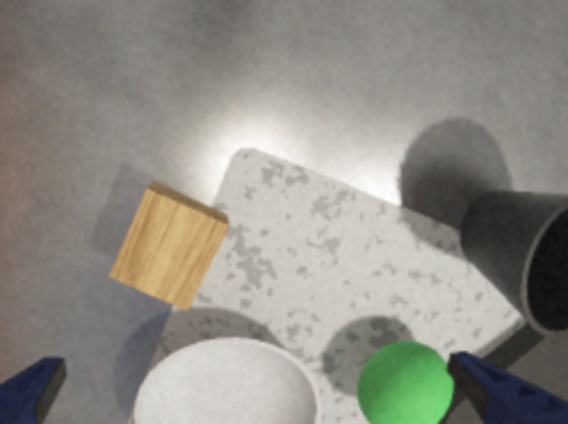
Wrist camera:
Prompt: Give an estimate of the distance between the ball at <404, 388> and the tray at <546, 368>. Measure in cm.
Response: 15.7 cm.

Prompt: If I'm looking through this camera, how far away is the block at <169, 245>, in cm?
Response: 22.6 cm.

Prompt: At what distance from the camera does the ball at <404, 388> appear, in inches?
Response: 9.4 in.

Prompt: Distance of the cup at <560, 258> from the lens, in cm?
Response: 25.1 cm.

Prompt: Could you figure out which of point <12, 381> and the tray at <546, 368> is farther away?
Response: The tray at <546, 368>.

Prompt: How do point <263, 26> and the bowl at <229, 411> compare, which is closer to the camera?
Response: Point <263, 26>.

